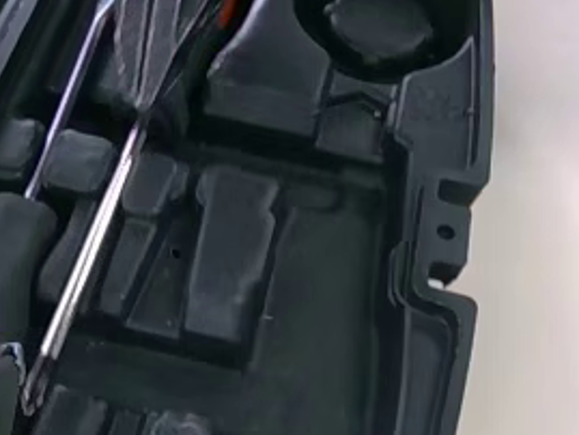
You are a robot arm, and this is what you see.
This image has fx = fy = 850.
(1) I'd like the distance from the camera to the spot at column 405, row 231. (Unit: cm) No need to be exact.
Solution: 23cm
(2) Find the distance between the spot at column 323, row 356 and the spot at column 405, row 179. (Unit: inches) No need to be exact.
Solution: 2in
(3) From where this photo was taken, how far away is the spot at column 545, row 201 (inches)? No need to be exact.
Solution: 11in
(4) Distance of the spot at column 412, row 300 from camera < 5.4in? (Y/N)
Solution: N
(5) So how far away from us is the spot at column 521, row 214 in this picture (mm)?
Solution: 263mm
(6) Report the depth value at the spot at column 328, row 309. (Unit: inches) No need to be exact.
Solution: 9in
